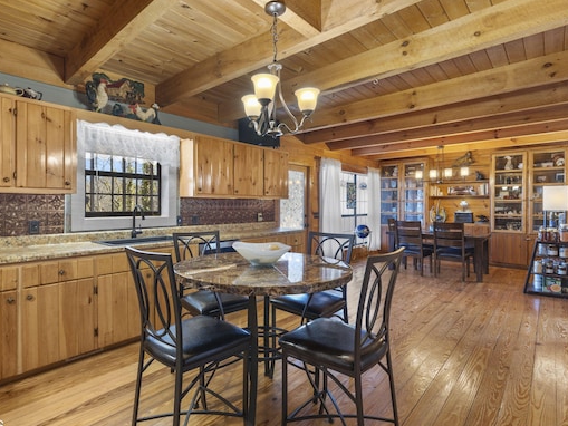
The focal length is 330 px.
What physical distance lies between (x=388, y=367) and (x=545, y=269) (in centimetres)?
426

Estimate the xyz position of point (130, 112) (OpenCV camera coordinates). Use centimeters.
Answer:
(-153, -100, 318)

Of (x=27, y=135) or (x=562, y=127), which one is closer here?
(x=27, y=135)

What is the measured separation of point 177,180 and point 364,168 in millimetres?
5026

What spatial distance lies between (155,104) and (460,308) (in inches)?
163

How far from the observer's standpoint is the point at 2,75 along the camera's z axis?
8.27 feet

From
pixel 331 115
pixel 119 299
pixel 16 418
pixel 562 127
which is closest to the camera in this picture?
pixel 16 418

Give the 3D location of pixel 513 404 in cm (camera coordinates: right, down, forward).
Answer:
(141, 118, 218)

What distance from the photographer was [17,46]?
2583 mm

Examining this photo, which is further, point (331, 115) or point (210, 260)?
point (331, 115)

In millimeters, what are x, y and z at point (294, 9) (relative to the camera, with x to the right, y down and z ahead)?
(54, -1223, 1992)

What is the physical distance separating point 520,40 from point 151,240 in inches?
147

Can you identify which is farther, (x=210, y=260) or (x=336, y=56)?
(x=336, y=56)

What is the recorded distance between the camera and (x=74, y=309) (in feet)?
7.92

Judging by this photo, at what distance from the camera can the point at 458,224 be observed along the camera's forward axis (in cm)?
533

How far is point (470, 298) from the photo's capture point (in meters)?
4.51

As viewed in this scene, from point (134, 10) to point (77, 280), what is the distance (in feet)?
6.34

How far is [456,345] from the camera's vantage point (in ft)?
9.94

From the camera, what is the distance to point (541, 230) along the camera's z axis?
190 inches

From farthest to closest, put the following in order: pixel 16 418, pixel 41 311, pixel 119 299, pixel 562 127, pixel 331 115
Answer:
pixel 562 127
pixel 331 115
pixel 119 299
pixel 41 311
pixel 16 418

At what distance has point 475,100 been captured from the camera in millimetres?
4302

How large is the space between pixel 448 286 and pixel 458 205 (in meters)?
3.16

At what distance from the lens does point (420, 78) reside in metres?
3.63
